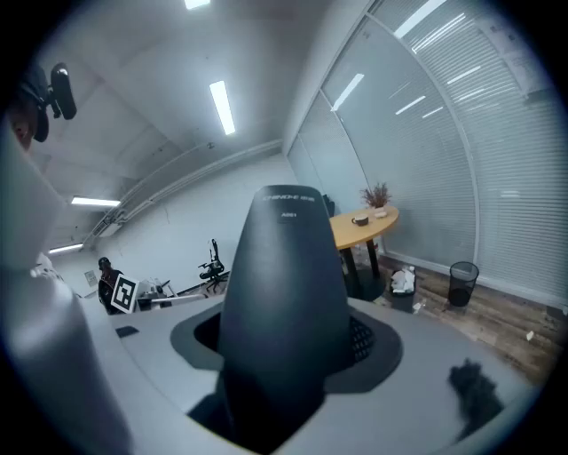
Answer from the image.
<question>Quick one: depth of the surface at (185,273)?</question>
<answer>316 centimetres.</answer>
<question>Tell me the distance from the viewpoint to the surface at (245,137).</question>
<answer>292 centimetres.</answer>
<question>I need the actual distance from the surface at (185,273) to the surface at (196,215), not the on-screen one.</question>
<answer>167 centimetres.</answer>
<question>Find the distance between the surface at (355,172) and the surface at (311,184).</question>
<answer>142 centimetres.</answer>
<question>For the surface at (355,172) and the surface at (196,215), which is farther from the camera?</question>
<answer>The surface at (196,215).</answer>
